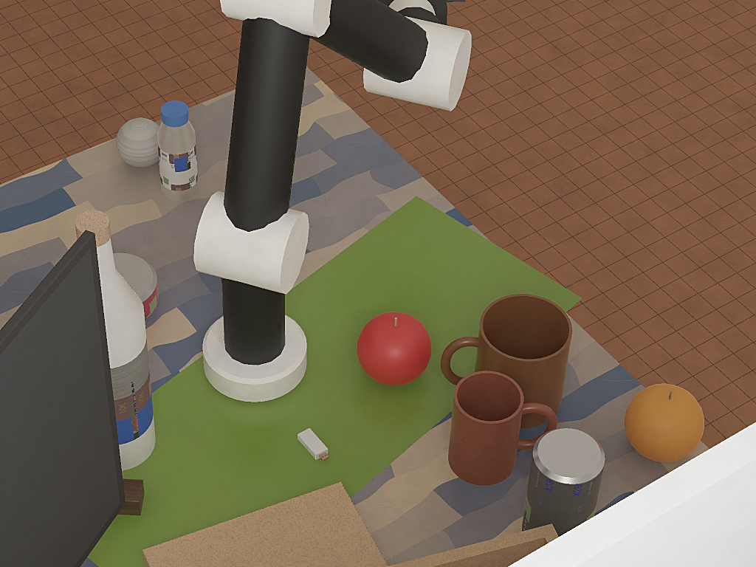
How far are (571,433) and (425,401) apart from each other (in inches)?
8.85

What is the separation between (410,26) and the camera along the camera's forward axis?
5.652 ft

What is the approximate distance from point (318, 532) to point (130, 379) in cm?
22.8

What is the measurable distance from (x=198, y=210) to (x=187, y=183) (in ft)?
0.108

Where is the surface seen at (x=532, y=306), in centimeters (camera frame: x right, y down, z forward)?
(15.7, 2.3, 179.8)

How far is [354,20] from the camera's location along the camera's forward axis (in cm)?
164.8

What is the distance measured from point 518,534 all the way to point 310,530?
0.658ft

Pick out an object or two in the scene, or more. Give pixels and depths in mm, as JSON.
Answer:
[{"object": "plug", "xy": [313, 444], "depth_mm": 1765}]

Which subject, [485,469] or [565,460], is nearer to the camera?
[565,460]

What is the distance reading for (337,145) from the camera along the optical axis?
2097 mm

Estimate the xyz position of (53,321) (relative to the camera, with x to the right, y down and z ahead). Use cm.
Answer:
(-23.9, 2.8, 131.1)

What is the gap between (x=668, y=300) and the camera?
3.076 meters

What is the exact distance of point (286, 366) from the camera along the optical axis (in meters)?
1.802

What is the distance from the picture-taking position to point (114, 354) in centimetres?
162.7

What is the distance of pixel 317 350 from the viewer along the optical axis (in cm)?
186.6

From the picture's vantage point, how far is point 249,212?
167.4 centimetres

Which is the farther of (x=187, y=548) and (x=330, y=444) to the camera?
(x=330, y=444)

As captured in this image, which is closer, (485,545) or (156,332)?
(485,545)
